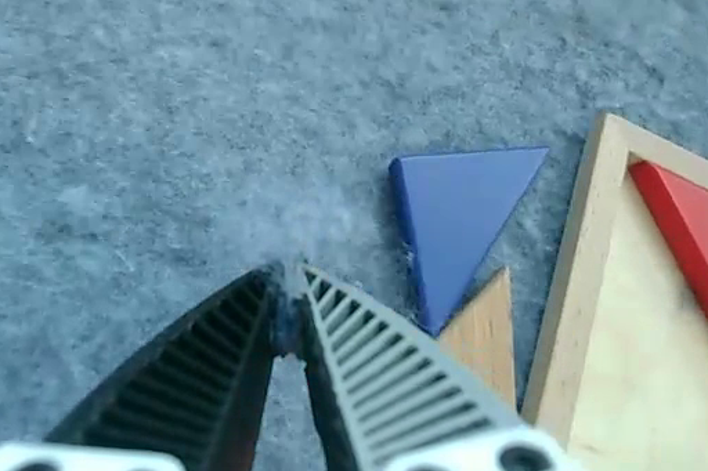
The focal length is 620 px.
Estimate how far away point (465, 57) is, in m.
0.19
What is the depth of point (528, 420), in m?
0.16
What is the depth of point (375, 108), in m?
0.18
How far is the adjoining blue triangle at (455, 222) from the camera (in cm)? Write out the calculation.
Actual span ≈ 2.9 cm
Edges: (393, 186), (491, 243)
Span in pixels = √((491 − 393)² + (243 − 186)²) = 113 px
Depth = focal length × actual span / span in pixels = 620 × 2.9 / 113 = 15.9 cm
